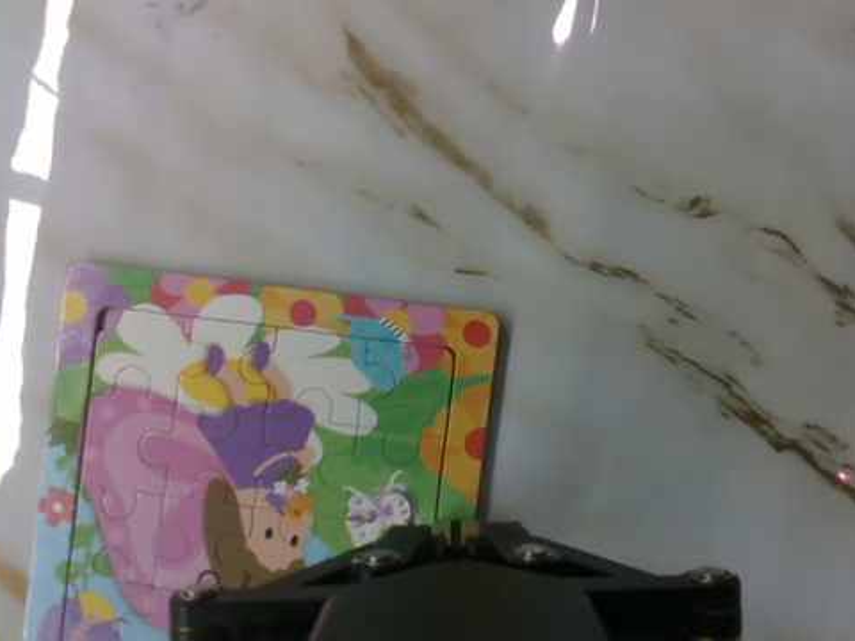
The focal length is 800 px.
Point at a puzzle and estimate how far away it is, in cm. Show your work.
Pixel: (273, 408)
Opposite edges: (48, 450), (476, 499)
Span in the image = √((476 − 48)² + (499 − 450)²) = 431 px
Real span ≈ 14.7 cm
Distance = focal length × real span ÷ span in the image = 800 × 14.7 ÷ 431 = 27.3 cm
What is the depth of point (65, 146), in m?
0.279
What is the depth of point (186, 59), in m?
0.276
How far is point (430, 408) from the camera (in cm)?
26.3
